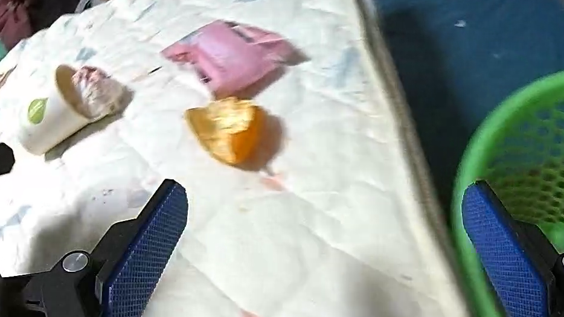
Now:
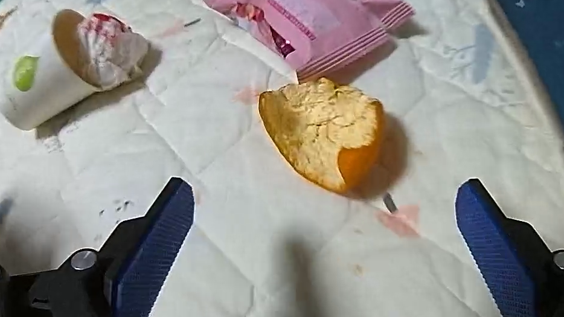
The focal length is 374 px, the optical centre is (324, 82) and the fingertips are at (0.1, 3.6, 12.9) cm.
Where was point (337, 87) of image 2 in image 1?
[240, 101]
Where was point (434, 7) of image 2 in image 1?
[320, 39]
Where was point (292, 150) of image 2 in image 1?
[211, 143]
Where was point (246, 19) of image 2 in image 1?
[189, 64]
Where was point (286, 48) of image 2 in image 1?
[206, 79]
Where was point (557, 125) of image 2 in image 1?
[399, 112]
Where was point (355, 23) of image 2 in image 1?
[251, 58]
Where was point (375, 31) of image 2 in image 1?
[265, 62]
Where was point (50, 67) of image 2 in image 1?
[55, 105]
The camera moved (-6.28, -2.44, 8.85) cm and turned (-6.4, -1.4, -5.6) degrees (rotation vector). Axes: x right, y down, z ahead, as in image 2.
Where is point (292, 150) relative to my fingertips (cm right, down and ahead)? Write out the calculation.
In image 1: (211, 143)
Lens distortion: too large to triangulate
Depth by eye ≈ 16.3 cm
Right of the camera = (x - centre x) × depth / focal length = (292 - 324) × 16.3 / 374 = -1.4 cm
Down from the camera = (y - centre y) × depth / focal length = (150 - 82) × 16.3 / 374 = 3.0 cm
Offset = (right, down, depth) - fingertips = (-1.4, 3.0, 16.3) - (0.1, 3.6, 12.9) = (-1.5, -0.6, 3.4) cm
Between the fingers? no
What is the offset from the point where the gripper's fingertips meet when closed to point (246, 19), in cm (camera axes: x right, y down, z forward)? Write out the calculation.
In image 1: (189, 64)
Lens distortion: too large to triangulate
Depth by eye ≈ 24.5 cm
Right of the camera = (x - centre x) × depth / focal length = (246 - 324) × 24.5 / 374 = -5.1 cm
Down from the camera = (y - centre y) × depth / focal length = (19 - 82) × 24.5 / 374 = -4.1 cm
Offset = (right, down, depth) - fingertips = (-5.1, -4.1, 24.5) - (0.1, 3.6, 12.9) = (-5.2, -7.7, 11.6) cm
Between the fingers? no
